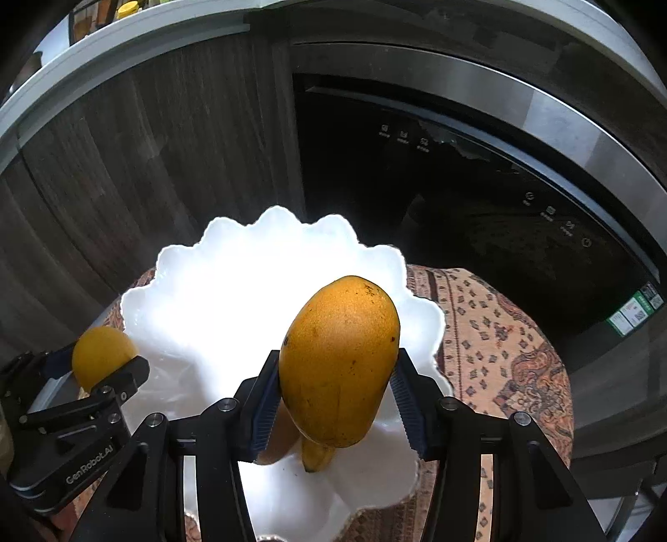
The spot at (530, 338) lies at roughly 228 millimetres from the camera.
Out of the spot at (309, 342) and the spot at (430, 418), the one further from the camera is the spot at (309, 342).
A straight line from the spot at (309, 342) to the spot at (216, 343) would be 170 millimetres long.
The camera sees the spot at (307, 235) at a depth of 239 millimetres.
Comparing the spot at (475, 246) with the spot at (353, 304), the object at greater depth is the spot at (475, 246).
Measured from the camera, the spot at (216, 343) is 225 millimetres away.
